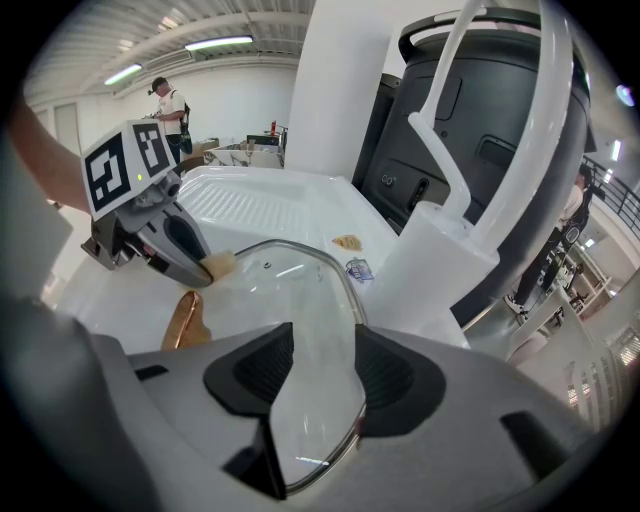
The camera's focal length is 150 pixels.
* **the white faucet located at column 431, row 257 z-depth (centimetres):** 6.4
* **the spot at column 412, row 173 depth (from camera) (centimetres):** 33.4
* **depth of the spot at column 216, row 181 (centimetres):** 35.3
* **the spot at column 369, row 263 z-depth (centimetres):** 20.6
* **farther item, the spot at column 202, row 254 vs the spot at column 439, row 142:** spot at column 202, row 254
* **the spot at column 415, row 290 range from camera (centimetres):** 7.5
